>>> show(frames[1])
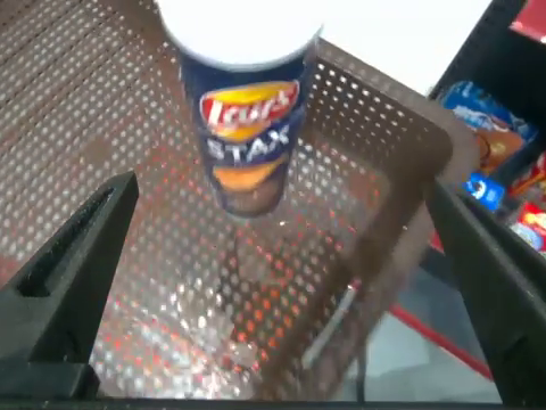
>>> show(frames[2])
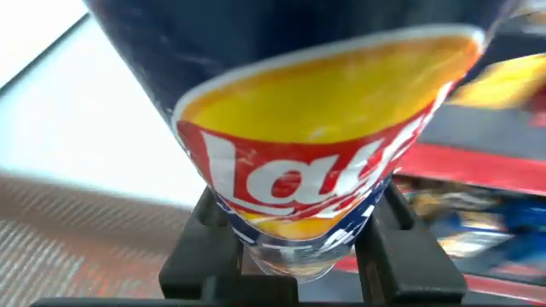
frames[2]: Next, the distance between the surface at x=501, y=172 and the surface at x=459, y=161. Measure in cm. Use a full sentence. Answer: Measured point to point, the surface at x=501, y=172 and the surface at x=459, y=161 are 5.3 centimeters apart.
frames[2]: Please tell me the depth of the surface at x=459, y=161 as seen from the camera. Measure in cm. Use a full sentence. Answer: In camera coordinates, the surface at x=459, y=161 has a depth of 33.0 centimeters.
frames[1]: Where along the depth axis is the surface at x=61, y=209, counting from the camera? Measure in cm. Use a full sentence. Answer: The depth of the surface at x=61, y=209 is 32.7 centimeters.
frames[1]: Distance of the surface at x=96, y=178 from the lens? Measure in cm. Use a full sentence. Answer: The distance between the lens and the surface at x=96, y=178 is 34.0 centimeters.
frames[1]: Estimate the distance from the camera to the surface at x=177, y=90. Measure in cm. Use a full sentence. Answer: The surface at x=177, y=90 appears at a camera distance of 37.7 centimeters.
